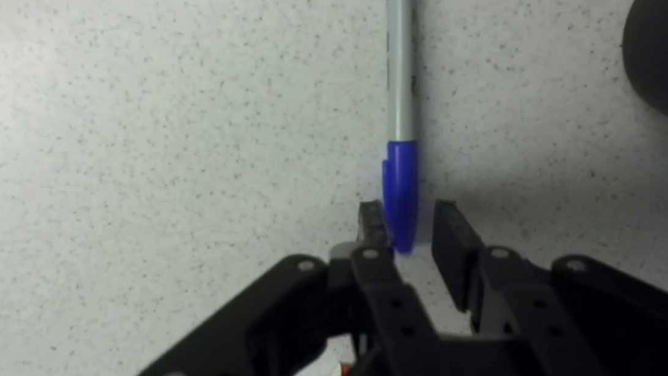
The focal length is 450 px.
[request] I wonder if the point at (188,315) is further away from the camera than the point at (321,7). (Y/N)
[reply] Y.
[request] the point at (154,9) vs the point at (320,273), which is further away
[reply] The point at (154,9).
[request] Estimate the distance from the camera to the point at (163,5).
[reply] About 7.3 inches.
